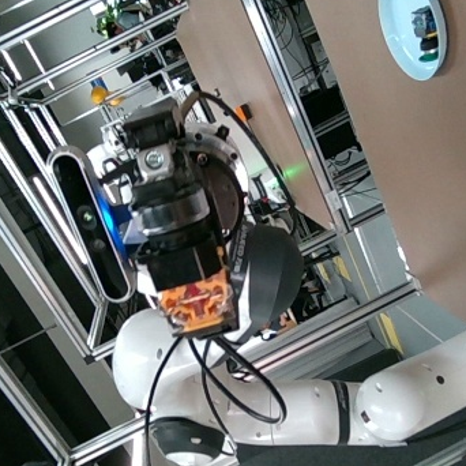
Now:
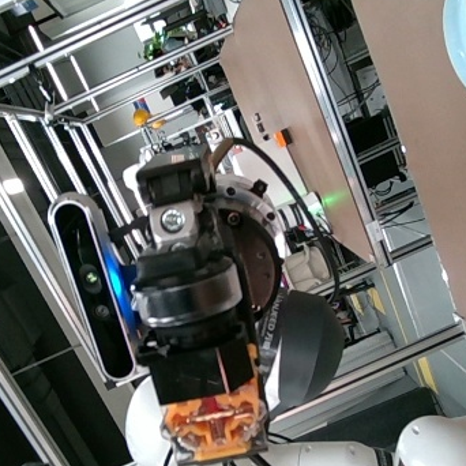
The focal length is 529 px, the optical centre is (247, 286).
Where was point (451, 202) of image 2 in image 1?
[397, 170]
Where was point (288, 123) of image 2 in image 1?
[246, 98]
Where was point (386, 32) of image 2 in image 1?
[331, 15]
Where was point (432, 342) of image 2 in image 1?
[390, 298]
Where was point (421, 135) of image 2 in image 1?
[367, 110]
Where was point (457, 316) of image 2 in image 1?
[409, 275]
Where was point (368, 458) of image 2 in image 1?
[329, 396]
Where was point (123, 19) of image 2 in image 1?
[79, 3]
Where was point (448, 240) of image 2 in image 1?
[397, 205]
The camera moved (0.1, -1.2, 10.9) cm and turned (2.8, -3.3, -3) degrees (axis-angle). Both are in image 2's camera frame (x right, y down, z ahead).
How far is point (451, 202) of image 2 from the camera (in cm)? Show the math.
Match in image 1: (397, 170)
Lens distortion: small
Corrected for the turn = (397, 170) rotated by (-2.8, 3.3, 3) degrees = (434, 204)
Parallax in x = 434 - 451 = -17 px
Pixels from centre = 434 - 247 = 187 px
Depth = (focal length × move right - pixels from centre × move ahead) / parallax = (529 × 0.1 - 187 × 10.9) / (-17) = (52.9 - 2038.3) / (-17) = -1985.4 / (-17) = 116.8 cm
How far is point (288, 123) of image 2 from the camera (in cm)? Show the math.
Match in image 1: (246, 98)
Lens distortion: small
Corrected for the turn = (246, 98) rotated by (-2.8, 3.3, 3) degrees = (285, 127)
Parallax in y = 127 - 123 = 4 px, too small to triangulate
Depth by eye ≈ 255.4 cm
